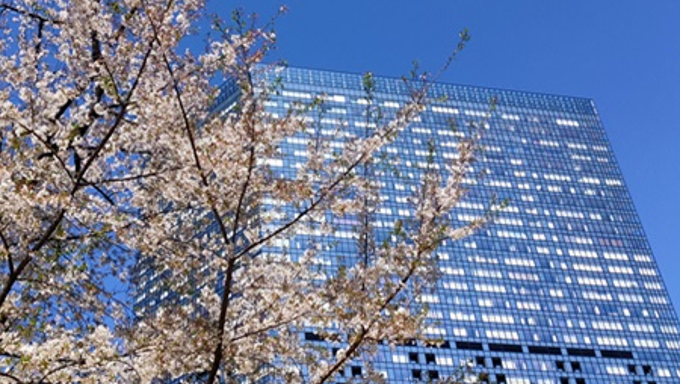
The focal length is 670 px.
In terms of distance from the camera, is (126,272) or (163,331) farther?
(126,272)

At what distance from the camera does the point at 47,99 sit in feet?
24.3

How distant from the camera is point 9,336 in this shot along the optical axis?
5399mm

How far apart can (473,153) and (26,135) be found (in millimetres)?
4628

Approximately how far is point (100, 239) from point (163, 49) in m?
2.76

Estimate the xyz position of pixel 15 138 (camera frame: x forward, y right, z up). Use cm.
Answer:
(641, -321, 53)

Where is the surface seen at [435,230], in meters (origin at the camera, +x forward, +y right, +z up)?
(6.43, 0.89, -0.37)

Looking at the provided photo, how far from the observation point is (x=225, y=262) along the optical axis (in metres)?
6.22

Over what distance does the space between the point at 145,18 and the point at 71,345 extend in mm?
3264

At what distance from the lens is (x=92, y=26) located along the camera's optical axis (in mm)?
6985

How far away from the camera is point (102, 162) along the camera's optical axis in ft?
26.7

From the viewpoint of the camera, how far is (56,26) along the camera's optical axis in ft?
25.9

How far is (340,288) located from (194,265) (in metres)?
1.95

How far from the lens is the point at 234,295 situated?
9.56 metres

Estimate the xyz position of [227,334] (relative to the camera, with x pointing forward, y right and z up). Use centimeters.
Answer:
(633, -108, -137)

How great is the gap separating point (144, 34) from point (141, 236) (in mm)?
2291

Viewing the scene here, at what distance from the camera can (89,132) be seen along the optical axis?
739 centimetres

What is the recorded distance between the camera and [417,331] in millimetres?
6225

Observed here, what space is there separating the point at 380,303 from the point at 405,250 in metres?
0.72

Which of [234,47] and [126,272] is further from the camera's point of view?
[126,272]
